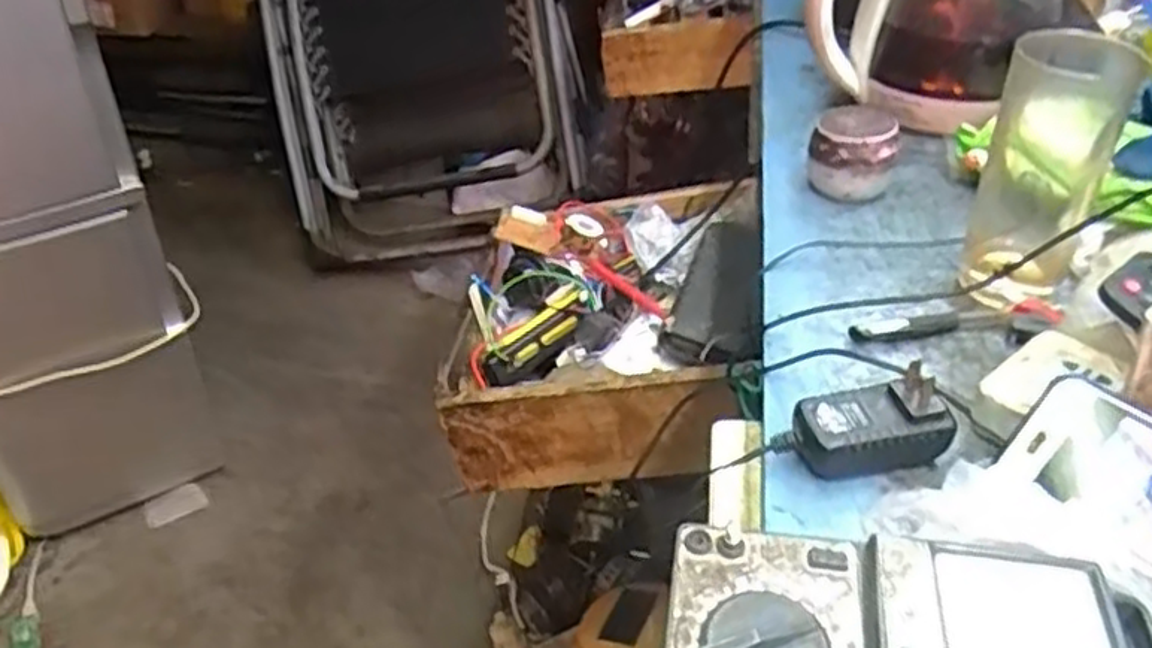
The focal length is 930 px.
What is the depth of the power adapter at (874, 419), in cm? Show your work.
Endpoints: (770, 449), (935, 392)
Physical size ≈ 8.6 cm
Size in the image = sqrt((935 - 770)^2 + (449 - 392)^2) = 175 px
Distance from the camera = focal length * physical size / size in the image = 930 * 8.6 / 175 = 45.7 cm
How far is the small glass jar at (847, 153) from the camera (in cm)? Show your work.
Endpoints: (853, 104), (853, 203)
Physical size ≈ 7.1 cm
Size in the image = 203 - 104 = 99 px
Distance from the camera = focal length * physical size / size in the image = 930 * 7.1 / 99 = 66.7 cm
